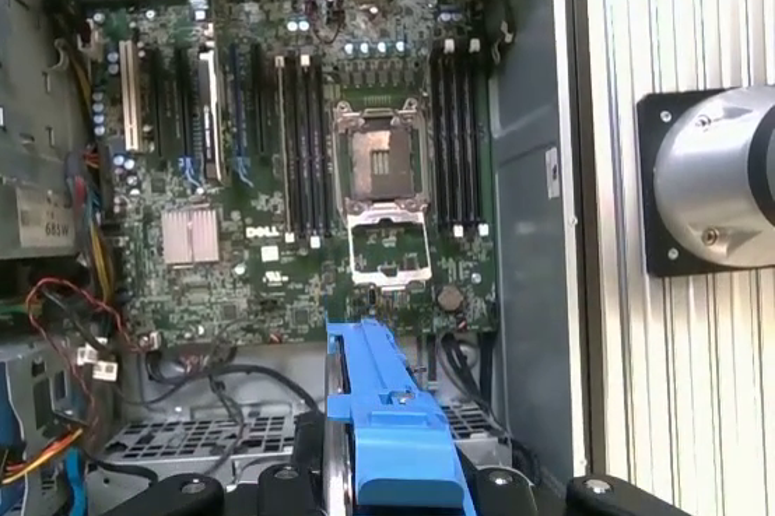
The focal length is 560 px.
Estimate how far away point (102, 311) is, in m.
0.412
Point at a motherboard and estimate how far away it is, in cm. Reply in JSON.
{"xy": [301, 167], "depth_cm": 45.3}
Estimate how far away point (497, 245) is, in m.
0.461
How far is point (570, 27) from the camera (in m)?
0.318
